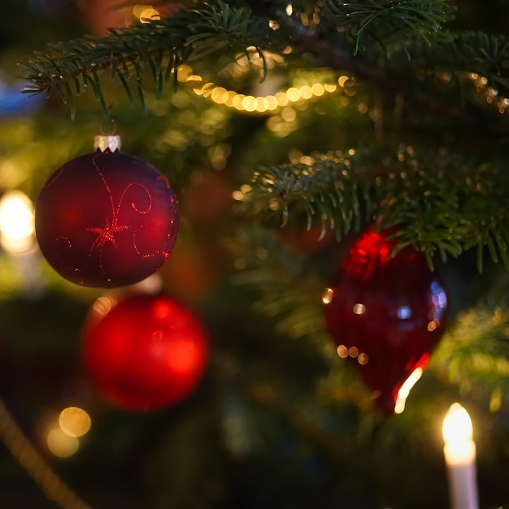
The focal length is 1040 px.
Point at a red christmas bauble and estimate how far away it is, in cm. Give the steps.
Location: (384, 315)
Opposite edges: (377, 232), (394, 410)
Span in pixels = sqrt((394 - 377)^2 + (410 - 232)^2) = 179 px
True span ≈ 8.0 cm
Depth = focal length * true span / span in pixels = 1040 * 8.0 / 179 = 46.5 cm
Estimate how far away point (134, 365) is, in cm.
59.3
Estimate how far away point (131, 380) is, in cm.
59.6
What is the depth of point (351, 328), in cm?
47.4
